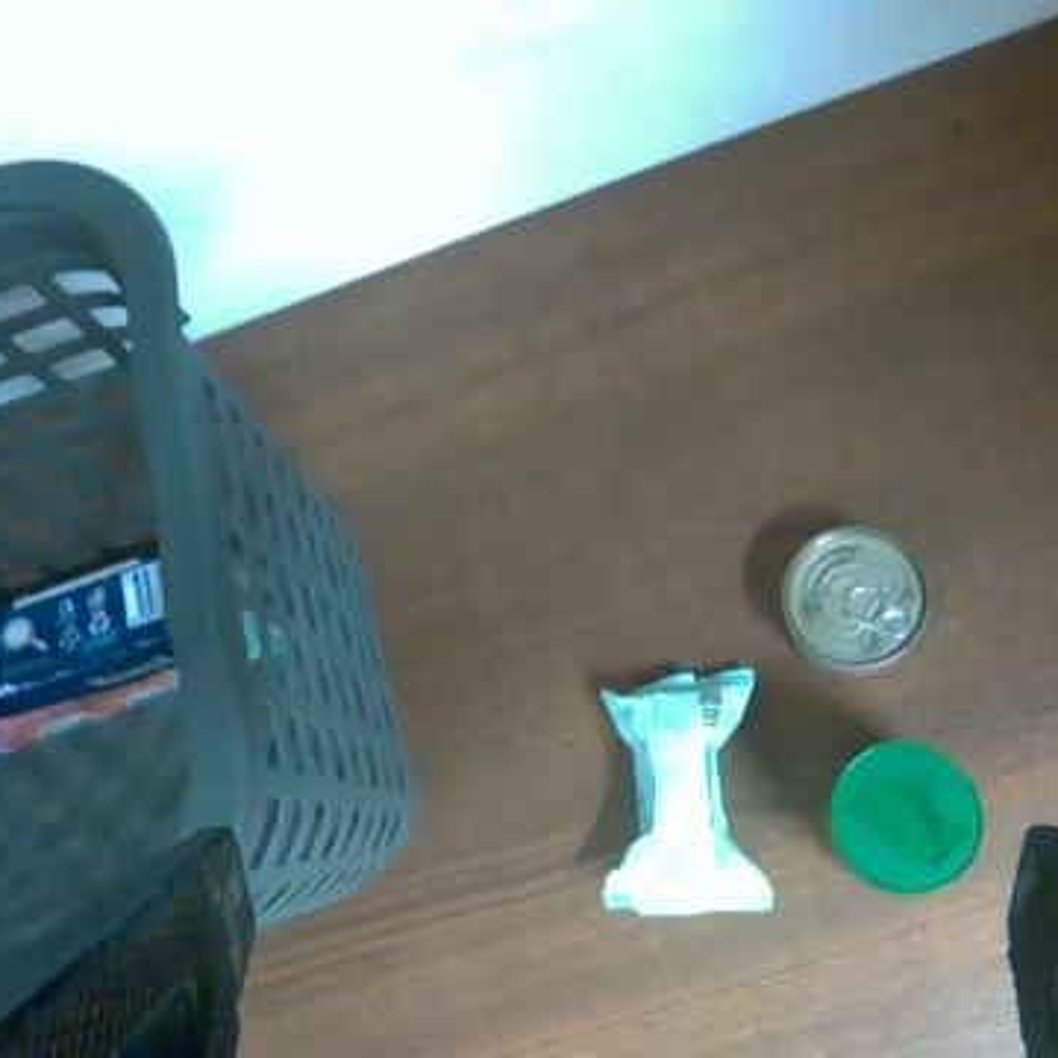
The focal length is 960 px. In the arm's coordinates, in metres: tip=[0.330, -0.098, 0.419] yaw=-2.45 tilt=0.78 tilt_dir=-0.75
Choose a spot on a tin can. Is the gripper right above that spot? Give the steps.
Tin can: at (856, 603)
Where the gripper would land: (746, 868)
Error right in the picture ≈ 0.062 m
Error up in the picture ≈ 0.131 m
Picture right, in the arm's axes = (cos(yaw), sin(yaw)) = (cos(-2.45), sin(-2.45)) = (-0.770, -0.638)
Picture up, in the arm's axes = (-sin(yaw), cos(yaw)) = (0.638, -0.770)
Move = error right × picture right + error up × picture up = 0.062 × (-0.770, -0.638) + 0.131 × (0.638, -0.770) = (0.036, -0.140) m
Target = tip + move = (0.330, -0.098) + (0.036, -0.140) = (0.366, -0.238) m
Length of the move = √(0.036² + (-0.140)²) = 0.145 m
Lined up (within 0.02 m)? 0.145 ≥ 0.02, so no
